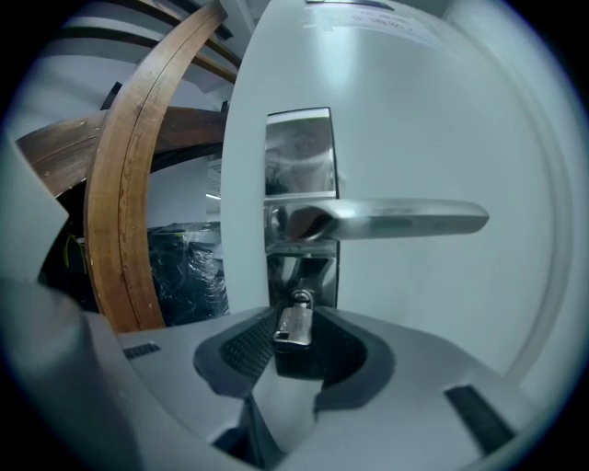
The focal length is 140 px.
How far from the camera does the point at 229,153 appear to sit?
0.122 metres

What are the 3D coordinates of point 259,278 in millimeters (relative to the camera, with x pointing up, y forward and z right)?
(-38, 120, -32)

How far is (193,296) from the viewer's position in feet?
2.029

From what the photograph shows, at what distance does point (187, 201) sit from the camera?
181.1 cm

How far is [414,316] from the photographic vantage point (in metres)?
0.095

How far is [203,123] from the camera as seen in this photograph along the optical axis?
52.4 cm

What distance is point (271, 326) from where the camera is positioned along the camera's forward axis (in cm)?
9.4

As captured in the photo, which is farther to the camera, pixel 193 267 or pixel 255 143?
pixel 193 267

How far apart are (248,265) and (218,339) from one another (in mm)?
75

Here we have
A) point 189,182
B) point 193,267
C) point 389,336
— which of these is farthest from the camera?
point 189,182

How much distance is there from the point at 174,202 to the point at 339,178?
8.486ft

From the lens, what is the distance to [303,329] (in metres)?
0.095

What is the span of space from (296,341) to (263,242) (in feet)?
0.271

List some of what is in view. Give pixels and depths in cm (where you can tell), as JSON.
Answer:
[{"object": "small silver key", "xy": [292, 323], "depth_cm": 9.9}, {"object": "keyhole cylinder", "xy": [302, 297], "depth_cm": 11.4}, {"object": "steel lock plate", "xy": [300, 152], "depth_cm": 10.5}, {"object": "lever handle", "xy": [396, 222]}]

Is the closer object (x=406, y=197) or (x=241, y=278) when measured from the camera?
(x=406, y=197)

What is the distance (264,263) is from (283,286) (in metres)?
0.027

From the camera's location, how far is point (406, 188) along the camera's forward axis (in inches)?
3.77

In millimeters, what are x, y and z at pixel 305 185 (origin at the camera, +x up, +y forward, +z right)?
(40, 105, 7)
